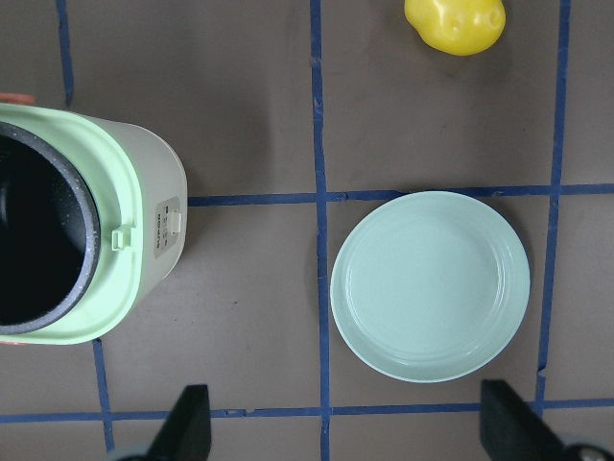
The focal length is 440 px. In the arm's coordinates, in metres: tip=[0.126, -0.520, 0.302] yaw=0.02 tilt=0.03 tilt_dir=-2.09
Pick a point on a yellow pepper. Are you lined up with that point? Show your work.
Yellow pepper: pixel (461, 28)
Going straight down, the gripper lands at: (326, 251)
Error right in the picture: about 0.119 m
Error up in the picture: about 0.203 m
Picture right, in the arm's axes = (cos(yaw), sin(yaw)) = (cos(0.02), sin(0.02)) = (1.000, 0.020)
Picture up, in the arm's axes = (-sin(yaw), cos(yaw)) = (-0.020, 1.000)
Move = error right * picture right + error up * picture up = 0.119 * (1.000, 0.020) + 0.203 * (-0.020, 1.000) = (0.115, 0.205) m
Target = tip + move = (0.126, -0.520) + (0.115, 0.205) = (0.241, -0.315) m
Length of the move = sqrt(0.115^2 + 0.205^2) = 0.235 m
Lined up (within 0.02 m)? 0.235 >= 0.02, so no
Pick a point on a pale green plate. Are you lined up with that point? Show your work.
Pale green plate: pixel (429, 283)
Going straight down, the gripper lands at: (326, 251)
Error right in the picture: about 0.107 m
Error up in the picture: about -0.035 m
Picture right, in the arm's axes = (cos(yaw), sin(yaw)) = (cos(0.02), sin(0.02)) = (1.000, 0.020)
Picture up, in the arm's axes = (-sin(yaw), cos(yaw)) = (-0.020, 1.000)
Move = error right * picture right + error up * picture up = 0.107 * (1.000, 0.020) + (-0.035) * (-0.020, 1.000) = (0.108, -0.033) m
Target = tip + move = (0.126, -0.520) + (0.108, -0.033) = (0.234, -0.553) m
Length of the move = sqrt(0.108^2 + (-0.033)^2) = 0.113 m
Lined up (within 0.02 m)? 0.113 >= 0.02, so no
